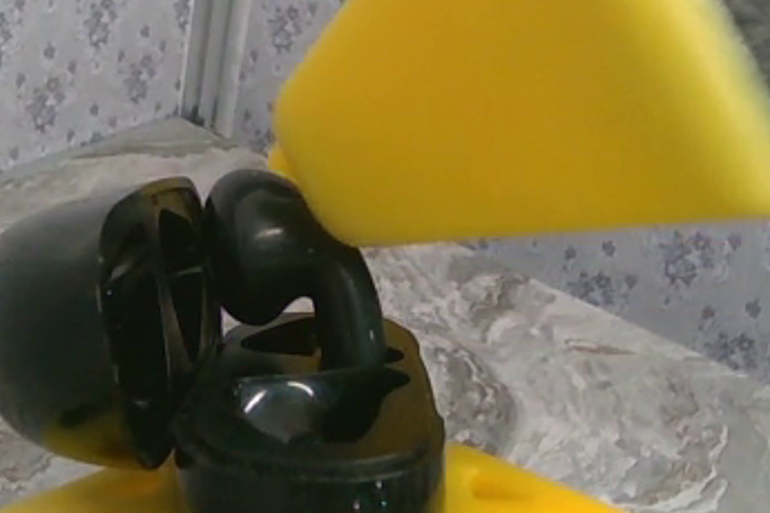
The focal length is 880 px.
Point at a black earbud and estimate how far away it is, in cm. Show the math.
Pixel: (273, 257)
Edges: (210, 197), (377, 364)
Size in the image = sqrt((377 - 210)**2 + (364 - 197)**2) = 236 px
True size ~ 2.3 cm
Distance = focal length * true size / size in the image = 880 * 2.3 / 236 = 8.6 cm
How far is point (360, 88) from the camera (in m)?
0.072
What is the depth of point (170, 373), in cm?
7.4
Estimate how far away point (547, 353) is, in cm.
59.6
